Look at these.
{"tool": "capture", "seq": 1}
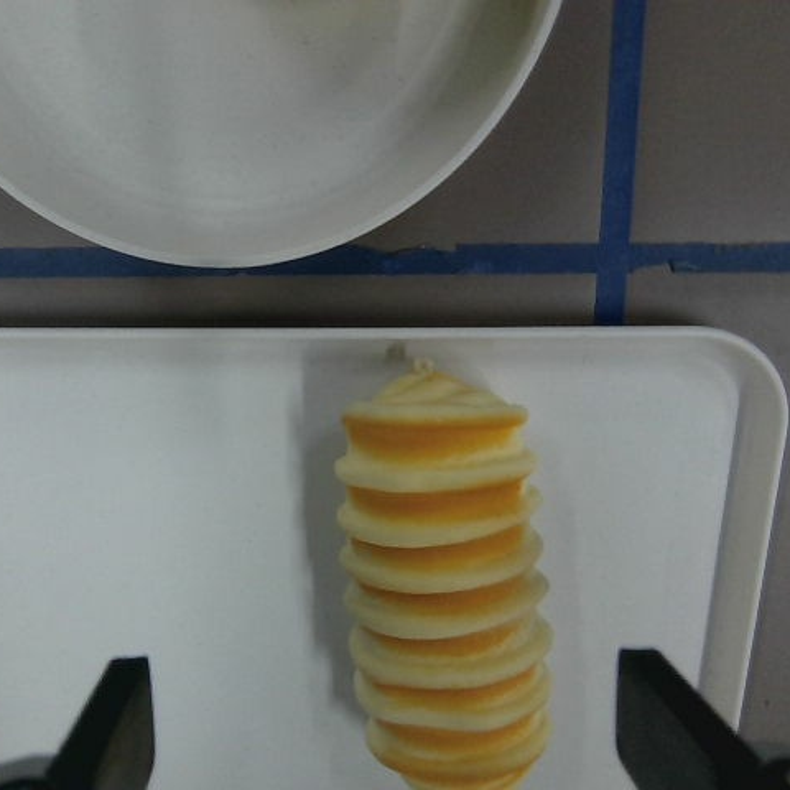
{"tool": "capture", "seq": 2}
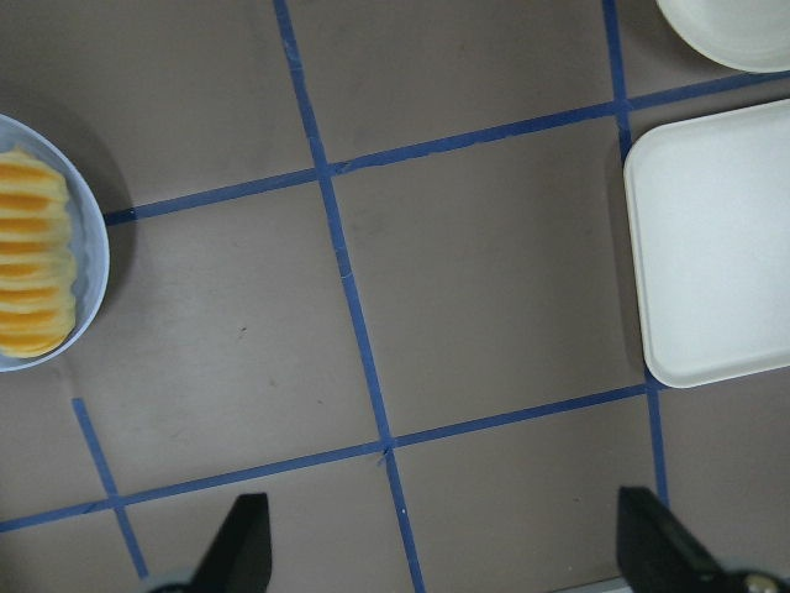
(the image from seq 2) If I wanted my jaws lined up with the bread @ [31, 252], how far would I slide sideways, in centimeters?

Should be 27.8 cm to the left.

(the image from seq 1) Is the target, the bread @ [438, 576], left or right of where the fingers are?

That's right.

